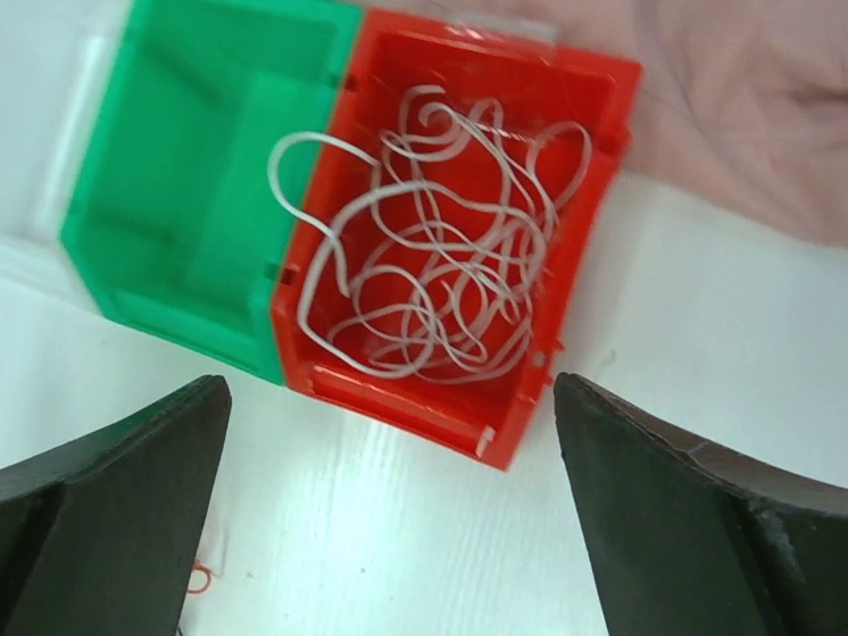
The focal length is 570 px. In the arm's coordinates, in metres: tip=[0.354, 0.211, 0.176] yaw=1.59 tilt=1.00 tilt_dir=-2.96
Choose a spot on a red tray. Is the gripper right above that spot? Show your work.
Red tray: at (554, 85)
Spot straight below the gripper: (463, 379)
Offset right in the image ≈ 0.047 m
Offset up in the image ≈ 0.125 m
Image right, in the arm's axes = (cos(yaw), sin(yaw)) = (cos(1.59), sin(1.59)) = (-0.019, 1.000)
Image up, in the arm's axes = (-sin(yaw), cos(yaw)) = (-1.000, -0.019)
Move = offset right · image right + offset up · image up = 0.047 · (-0.019, 1.000) + 0.125 · (-1.000, -0.019) = (-0.126, 0.045) m
Goal = tip + move = (0.354, 0.211) + (-0.126, 0.045) = (0.228, 0.256) m
Distance to move = √((-0.126)² + 0.045²) = 0.134 m
Lined up (within 0.02 m)? 0.134 ≥ 0.02, so no
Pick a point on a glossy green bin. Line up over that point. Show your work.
Glossy green bin: at (229, 65)
Spot straight below the gripper: (463, 379)
Offset right in the image ≈ -0.133 m
Offset up in the image ≈ 0.184 m
Image right, in the arm's axes = (cos(yaw), sin(yaw)) = (cos(1.59), sin(1.59)) = (-0.019, 1.000)
Image up, in the arm's axes = (-sin(yaw), cos(yaw)) = (-1.000, -0.019)
Move = offset right · image right + offset up · image up = -0.133 · (-0.019, 1.000) + 0.184 · (-1.000, -0.019) = (-0.181, -0.136) m
Goal = tip + move = (0.354, 0.211) + (-0.181, -0.136) = (0.173, 0.075) m
Distance to move = √((-0.181)² + (-0.136)²) = 0.226 m
Lined up before moving (within 0.02 m)? 0.226 ≥ 0.02, so no
